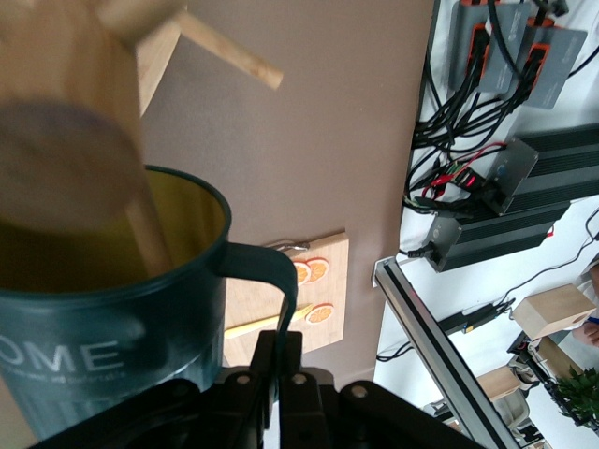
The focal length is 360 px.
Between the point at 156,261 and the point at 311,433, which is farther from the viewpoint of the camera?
the point at 156,261

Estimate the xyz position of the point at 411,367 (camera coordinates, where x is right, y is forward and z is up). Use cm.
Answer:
(34.7, 115.0, -44.2)

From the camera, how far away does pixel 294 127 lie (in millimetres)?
402

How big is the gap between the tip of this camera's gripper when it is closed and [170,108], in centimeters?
27.5

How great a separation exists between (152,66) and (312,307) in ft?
1.510

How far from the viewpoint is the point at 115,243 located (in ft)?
0.544

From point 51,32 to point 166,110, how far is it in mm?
301

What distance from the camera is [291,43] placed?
0.340 m

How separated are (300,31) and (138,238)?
28.7 centimetres

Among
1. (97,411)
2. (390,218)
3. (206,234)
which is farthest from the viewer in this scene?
(390,218)

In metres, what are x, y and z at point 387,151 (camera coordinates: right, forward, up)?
(0.110, 0.473, 0.101)

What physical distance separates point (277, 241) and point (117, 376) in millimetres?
414

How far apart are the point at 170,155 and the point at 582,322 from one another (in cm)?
134.7

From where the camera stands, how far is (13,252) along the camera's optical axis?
13.6 cm

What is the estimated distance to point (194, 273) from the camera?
112 millimetres

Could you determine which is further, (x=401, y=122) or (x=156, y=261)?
(x=401, y=122)

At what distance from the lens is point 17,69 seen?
5.2cm

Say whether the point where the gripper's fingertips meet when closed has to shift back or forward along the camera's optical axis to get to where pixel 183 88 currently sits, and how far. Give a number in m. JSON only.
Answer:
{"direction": "forward", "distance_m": 0.169}

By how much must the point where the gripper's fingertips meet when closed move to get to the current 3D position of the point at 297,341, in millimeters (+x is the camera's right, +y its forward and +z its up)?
(8, -15, 15)

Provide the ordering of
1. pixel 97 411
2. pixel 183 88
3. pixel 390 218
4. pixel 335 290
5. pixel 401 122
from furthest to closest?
pixel 335 290, pixel 390 218, pixel 401 122, pixel 183 88, pixel 97 411

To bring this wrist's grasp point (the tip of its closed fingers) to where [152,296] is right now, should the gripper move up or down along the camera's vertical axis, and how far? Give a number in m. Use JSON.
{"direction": "up", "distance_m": 0.043}

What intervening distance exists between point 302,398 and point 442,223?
0.561 meters

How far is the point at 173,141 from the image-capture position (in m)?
0.365

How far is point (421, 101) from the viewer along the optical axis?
438mm

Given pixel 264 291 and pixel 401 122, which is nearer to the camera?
pixel 401 122

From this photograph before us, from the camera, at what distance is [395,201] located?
0.549 meters

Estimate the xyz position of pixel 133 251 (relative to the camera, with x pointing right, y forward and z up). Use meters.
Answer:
(-0.077, 0.165, -0.010)
